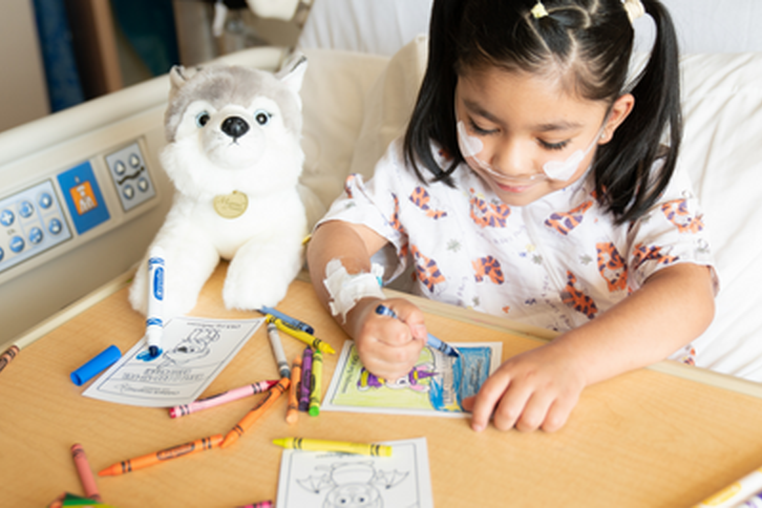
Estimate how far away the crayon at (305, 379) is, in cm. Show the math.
Endpoints: (307, 347), (303, 411)
Actual span ≈ 7.3 cm
Span in the image = sqrt((307 - 303)^2 + (411 - 347)^2) = 64 px
Focal length ≈ 670 px
Distance from the camera = focal length * actual span / span in the image = 670 * 7.3 / 64 = 76.4 cm
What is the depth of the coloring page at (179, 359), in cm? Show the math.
Endpoints: (83, 394), (263, 318)
Actual span ≈ 23.3 cm
Span in the image = sqrt((263 - 83)^2 + (394 - 318)^2) = 195 px
Distance from the camera = focal length * actual span / span in the image = 670 * 23.3 / 195 = 80.1 cm
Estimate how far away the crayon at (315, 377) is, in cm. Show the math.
Endpoints: (319, 350), (314, 416)
Actual span ≈ 7.4 cm
Span in the image = sqrt((319 - 314)^2 + (416 - 350)^2) = 66 px
Distance from the camera = focal length * actual span / span in the image = 670 * 7.4 / 66 = 75.1 cm
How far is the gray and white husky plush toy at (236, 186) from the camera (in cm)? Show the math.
Endpoints: (228, 64), (228, 308)
Actual span ≈ 34.4 cm
Span in the image = 308 - 64 = 244 px
Distance from the camera = focal length * actual span / span in the image = 670 * 34.4 / 244 = 94.5 cm
